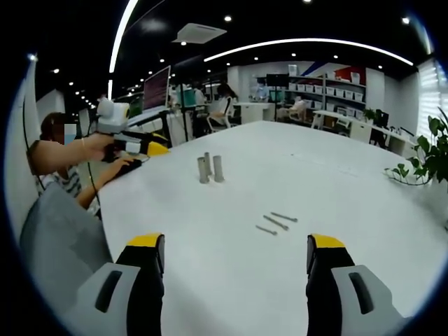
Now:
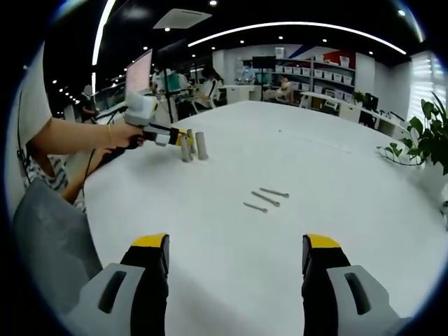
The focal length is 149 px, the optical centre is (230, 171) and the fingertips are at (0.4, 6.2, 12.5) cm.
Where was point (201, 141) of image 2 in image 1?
[218, 164]
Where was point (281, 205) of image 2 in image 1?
[289, 229]
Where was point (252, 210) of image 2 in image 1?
[263, 233]
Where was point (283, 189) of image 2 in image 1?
[292, 214]
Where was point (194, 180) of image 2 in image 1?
[210, 201]
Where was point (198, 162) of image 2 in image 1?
[214, 184]
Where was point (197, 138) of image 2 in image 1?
[215, 162]
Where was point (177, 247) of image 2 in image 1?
[186, 265]
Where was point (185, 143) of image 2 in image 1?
[203, 166]
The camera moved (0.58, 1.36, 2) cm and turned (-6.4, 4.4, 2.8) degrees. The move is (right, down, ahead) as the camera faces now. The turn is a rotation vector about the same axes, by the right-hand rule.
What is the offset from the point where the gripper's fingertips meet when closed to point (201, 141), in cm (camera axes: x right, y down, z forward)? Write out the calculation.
In image 1: (218, 164)
Lens distortion: small
Corrected for the turn = (218, 164) rotated by (6.4, -4.4, -2.8) degrees = (205, 148)
Parallax in y = 148 - 141 = 7 px, too small to triangulate
Estimated depth ≈ 32.6 cm
Right of the camera ≈ -6.5 cm
Down from the camera ≈ -6.8 cm
Offset = (right, down, depth) - fingertips = (-6.5, -6.8, 32.6) - (0.4, 6.2, 12.5) = (-6.9, -13.0, 20.1) cm
Would closing now pinch that exact spot? no
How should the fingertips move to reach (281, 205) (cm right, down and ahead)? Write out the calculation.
In image 1: (289, 229)
Lens distortion: too large to triangulate
Estimated depth ≈ 21.8 cm
Right of the camera ≈ 7.8 cm
Down from the camera ≈ 5.3 cm
Offset = (right, down, depth) - fingertips = (7.8, 5.3, 21.8) - (0.4, 6.2, 12.5) = (7.4, -0.9, 9.3) cm
Would closing now pinch that exact spot? no
